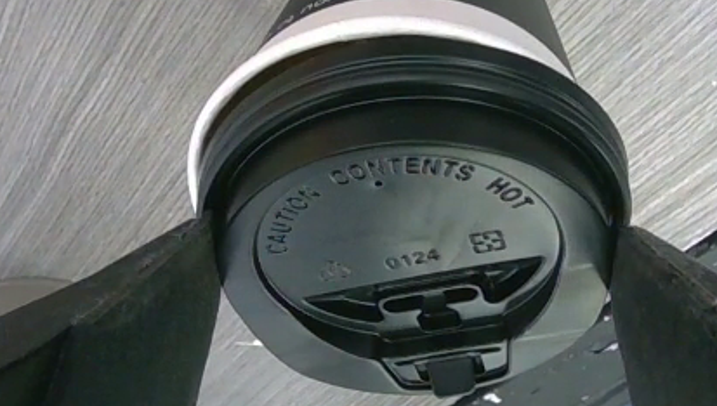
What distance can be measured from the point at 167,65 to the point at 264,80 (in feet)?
0.480

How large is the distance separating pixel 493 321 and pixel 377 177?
0.045 metres

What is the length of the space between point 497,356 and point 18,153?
0.755 feet

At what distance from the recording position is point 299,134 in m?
0.130

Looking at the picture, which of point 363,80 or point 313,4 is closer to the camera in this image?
point 363,80

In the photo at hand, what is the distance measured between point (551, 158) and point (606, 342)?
248 millimetres

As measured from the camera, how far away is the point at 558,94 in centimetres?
13.0

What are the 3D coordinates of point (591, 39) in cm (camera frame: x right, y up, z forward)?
(7.8, 5.5, 24.3)

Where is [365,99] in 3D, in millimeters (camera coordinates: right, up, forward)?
(1, 18, 128)

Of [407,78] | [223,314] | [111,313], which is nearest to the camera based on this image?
[111,313]

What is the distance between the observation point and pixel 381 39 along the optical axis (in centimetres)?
12.9

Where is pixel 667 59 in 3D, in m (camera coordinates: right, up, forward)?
(0.106, 0.049, 0.245)

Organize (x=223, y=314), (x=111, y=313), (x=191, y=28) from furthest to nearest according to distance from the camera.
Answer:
(x=223, y=314) > (x=191, y=28) > (x=111, y=313)

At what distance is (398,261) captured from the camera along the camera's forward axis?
0.472ft

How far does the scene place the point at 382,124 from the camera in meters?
0.126

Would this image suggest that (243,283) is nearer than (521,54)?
No

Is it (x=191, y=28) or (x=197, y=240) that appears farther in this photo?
(x=191, y=28)

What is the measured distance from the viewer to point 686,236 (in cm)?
29.8

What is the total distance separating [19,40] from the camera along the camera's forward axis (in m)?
0.272

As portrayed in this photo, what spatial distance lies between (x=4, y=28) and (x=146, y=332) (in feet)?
0.655

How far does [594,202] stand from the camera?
132 mm

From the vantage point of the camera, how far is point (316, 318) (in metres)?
0.158

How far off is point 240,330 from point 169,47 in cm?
15.8
